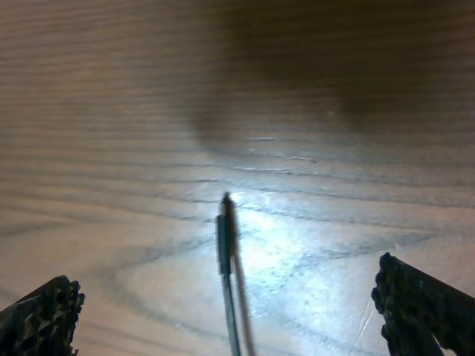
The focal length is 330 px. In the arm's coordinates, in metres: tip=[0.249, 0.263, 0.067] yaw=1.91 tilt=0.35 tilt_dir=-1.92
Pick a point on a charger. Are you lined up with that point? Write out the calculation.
Charger: at (226, 229)
Where the gripper would land: (253, 218)
Offset right in the image ~ -0.014 m
Offset up in the image ~ -0.007 m
Image right, in the arm's axes = (cos(yaw), sin(yaw)) = (cos(1.91), sin(1.91)) = (-0.333, 0.943)
Image up, in the arm's axes = (-sin(yaw), cos(yaw)) = (-0.943, -0.333)
Move = offset right * image right + offset up * image up = -0.014 * (-0.333, 0.943) + (-0.007) * (-0.943, -0.333) = (0.011, -0.011) m
Goal = tip + move = (0.249, 0.263) + (0.011, -0.011) = (0.260, 0.252) m
Length of the move = sqrt(0.011**2 + (-0.011)**2) = 0.016 m
Lined up (within 0.02 m)? 0.016 < 0.02, so yes
